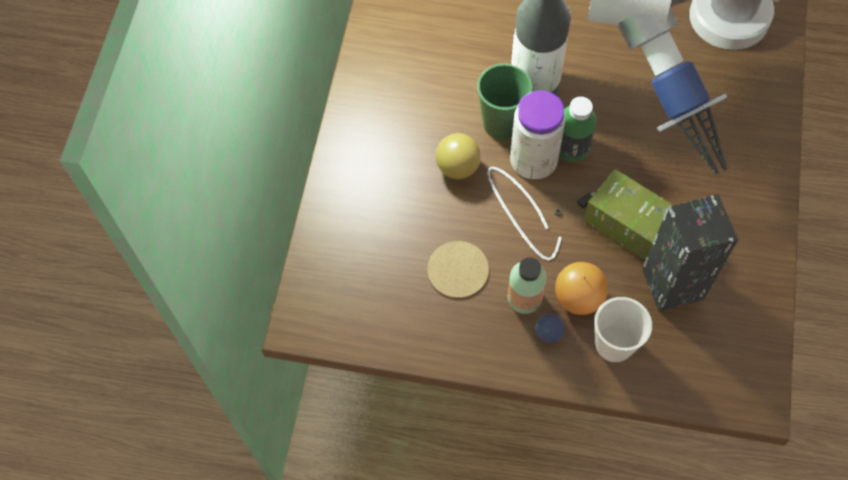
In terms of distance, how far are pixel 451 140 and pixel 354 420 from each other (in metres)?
0.982

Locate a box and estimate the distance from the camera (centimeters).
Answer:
[689, 252], 133.5 centimeters

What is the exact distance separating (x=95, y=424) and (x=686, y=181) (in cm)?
143.9

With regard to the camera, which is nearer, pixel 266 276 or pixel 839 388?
pixel 266 276

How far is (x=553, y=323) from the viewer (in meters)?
1.468

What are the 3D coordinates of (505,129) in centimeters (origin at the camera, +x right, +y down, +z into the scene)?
(12.2, -16.5, 160.6)

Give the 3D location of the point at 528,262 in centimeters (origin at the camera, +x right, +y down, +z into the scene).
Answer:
(13.9, 3.0, 143.6)

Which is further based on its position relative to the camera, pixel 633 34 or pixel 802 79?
pixel 802 79

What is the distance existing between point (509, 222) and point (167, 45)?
58.1 centimetres

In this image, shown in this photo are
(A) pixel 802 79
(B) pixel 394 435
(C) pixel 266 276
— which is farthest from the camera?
(B) pixel 394 435

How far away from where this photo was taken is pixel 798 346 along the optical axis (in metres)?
2.418

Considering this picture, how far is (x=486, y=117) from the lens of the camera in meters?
1.591

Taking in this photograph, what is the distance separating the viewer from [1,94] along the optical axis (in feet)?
9.006

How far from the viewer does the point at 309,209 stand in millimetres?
1595

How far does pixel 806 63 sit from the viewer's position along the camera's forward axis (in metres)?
2.741

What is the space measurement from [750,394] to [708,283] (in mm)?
161

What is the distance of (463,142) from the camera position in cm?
156.3

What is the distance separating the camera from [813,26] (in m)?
2.790
